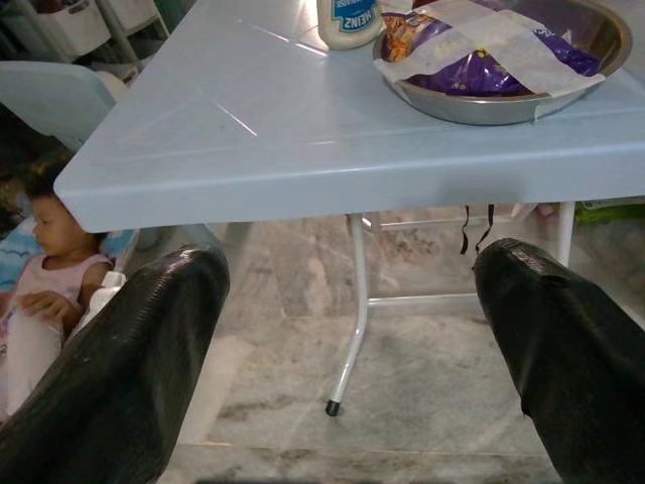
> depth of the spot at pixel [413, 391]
0.887m
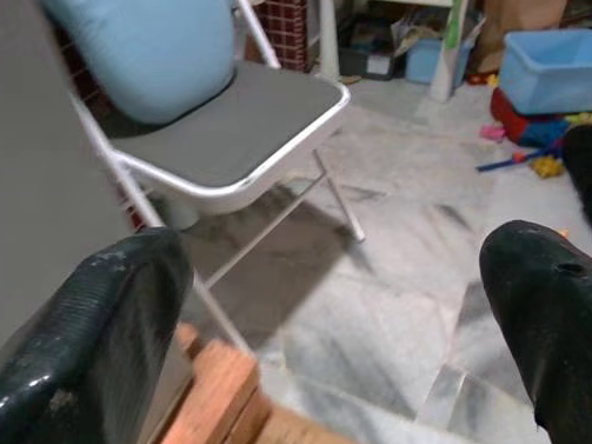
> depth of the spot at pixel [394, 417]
0.847m
